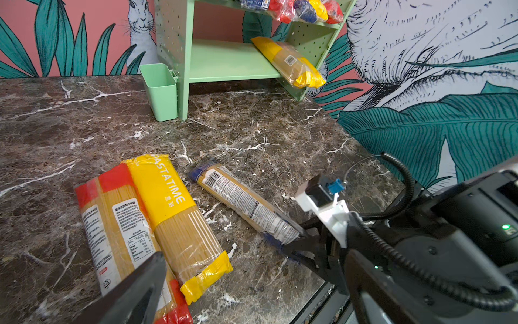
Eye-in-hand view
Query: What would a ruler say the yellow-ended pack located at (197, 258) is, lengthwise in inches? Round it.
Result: 10in
